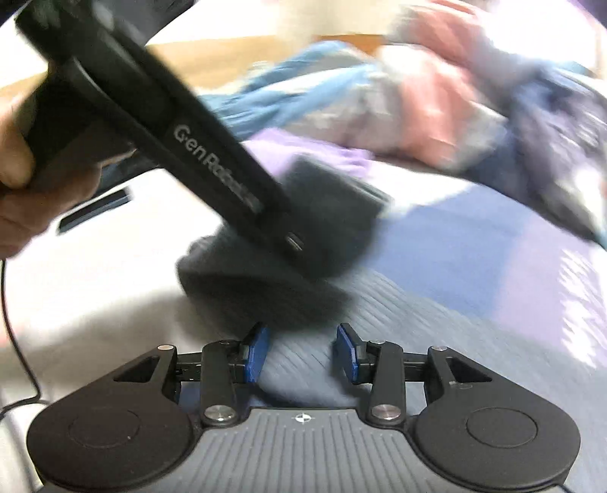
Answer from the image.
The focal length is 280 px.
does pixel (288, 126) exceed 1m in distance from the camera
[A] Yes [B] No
B
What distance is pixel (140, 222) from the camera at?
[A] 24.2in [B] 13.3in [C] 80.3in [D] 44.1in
B
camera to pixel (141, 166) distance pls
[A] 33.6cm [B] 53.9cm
B
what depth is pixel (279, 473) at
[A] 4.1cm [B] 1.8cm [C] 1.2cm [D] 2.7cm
A
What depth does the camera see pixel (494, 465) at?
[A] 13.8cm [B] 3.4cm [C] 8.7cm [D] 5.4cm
B
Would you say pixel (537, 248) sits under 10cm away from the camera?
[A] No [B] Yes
A
